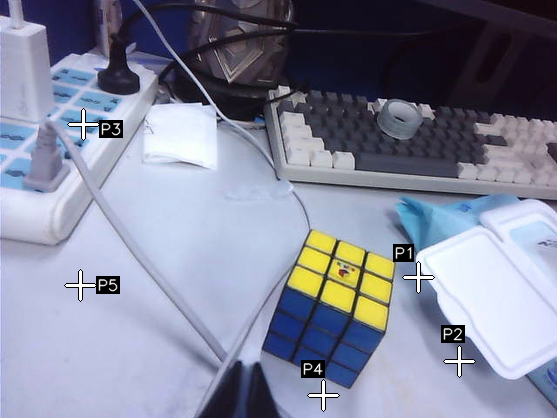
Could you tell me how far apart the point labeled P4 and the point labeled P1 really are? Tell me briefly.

That's roughly 13.9 cm.

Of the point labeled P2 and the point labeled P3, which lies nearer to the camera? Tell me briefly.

That's the point labeled P2.

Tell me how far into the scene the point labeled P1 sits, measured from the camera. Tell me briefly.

The depth is 32.3 cm.

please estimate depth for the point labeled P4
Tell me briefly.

Around 22.7 cm.

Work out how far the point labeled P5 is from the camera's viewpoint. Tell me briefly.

I'd estimate 25.0 cm.

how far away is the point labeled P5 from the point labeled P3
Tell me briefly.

About 14.8 cm, straight-line.

